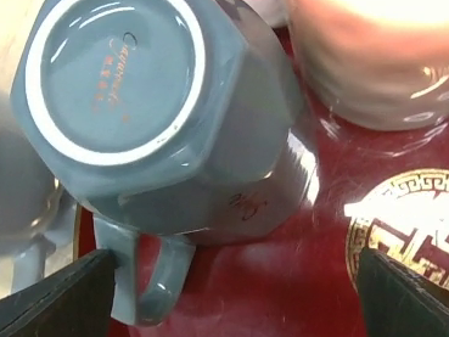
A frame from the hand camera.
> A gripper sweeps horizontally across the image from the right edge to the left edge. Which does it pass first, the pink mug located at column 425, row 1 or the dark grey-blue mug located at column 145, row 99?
the pink mug
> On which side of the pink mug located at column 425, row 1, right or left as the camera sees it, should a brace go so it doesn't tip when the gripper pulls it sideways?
left
